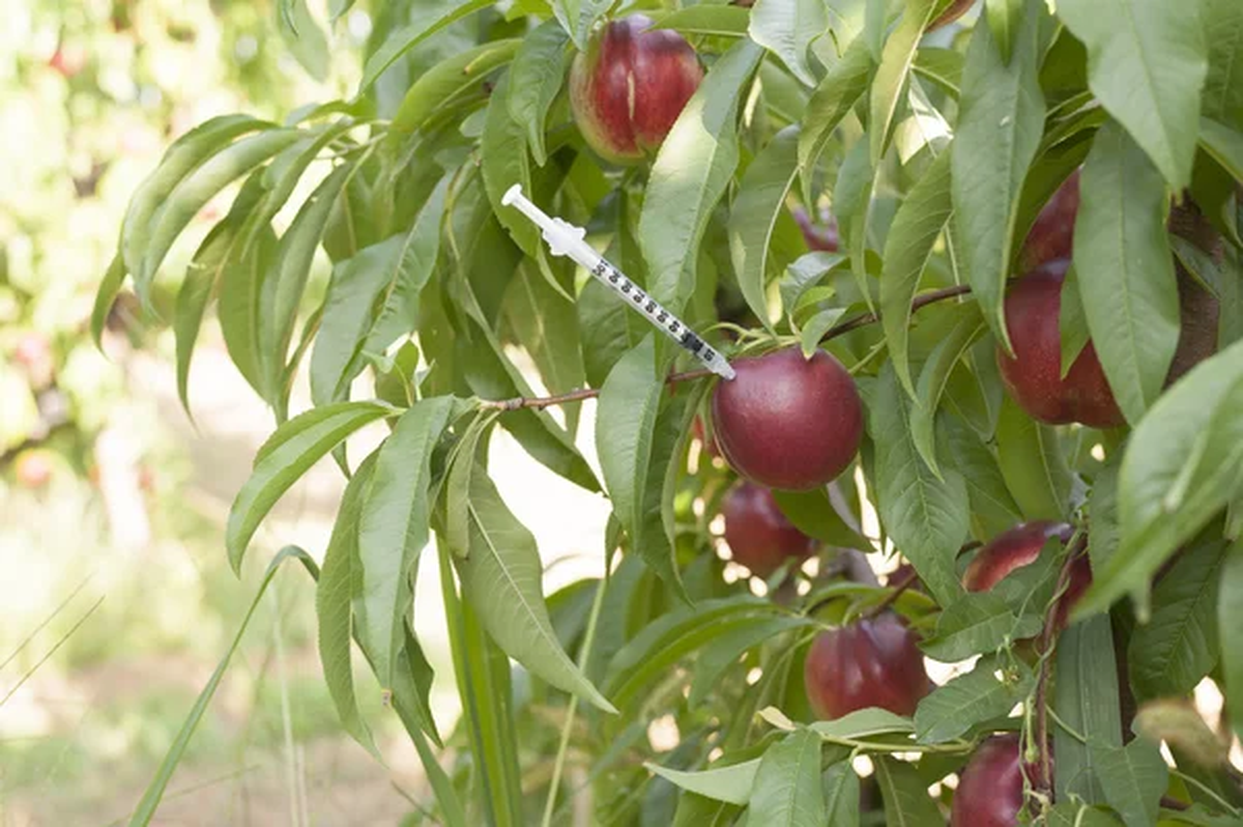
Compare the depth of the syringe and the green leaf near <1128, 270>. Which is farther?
It would be the syringe.
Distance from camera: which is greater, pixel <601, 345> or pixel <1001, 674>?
Pixel <601, 345> lies farther out.
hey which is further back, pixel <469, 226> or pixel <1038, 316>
It's pixel <469, 226>.
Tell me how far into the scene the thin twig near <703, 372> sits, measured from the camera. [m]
It's 0.987 m away.
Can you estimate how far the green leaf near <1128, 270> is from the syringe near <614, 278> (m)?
I get 0.268 m.
